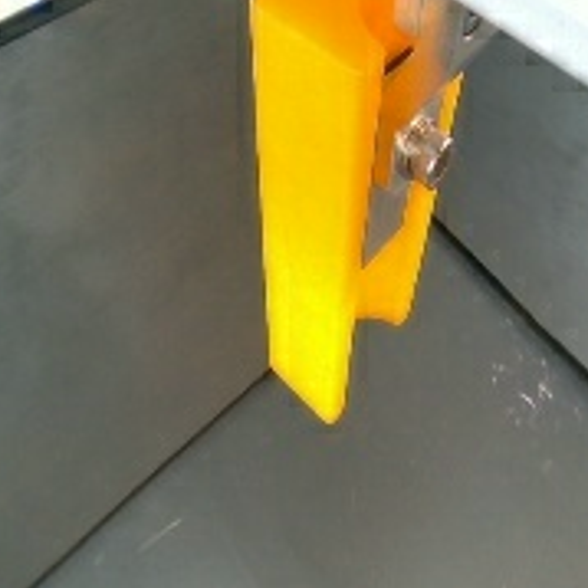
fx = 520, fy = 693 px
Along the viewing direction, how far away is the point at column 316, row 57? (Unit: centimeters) 10.4 centimeters.
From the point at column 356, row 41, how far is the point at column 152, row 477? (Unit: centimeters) 29.5 centimeters.
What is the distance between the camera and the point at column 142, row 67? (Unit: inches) 12.5 inches.
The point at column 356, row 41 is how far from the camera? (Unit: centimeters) 10.2 centimeters.
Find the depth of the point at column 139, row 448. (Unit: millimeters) 333 millimeters.
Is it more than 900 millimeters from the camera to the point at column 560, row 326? No.
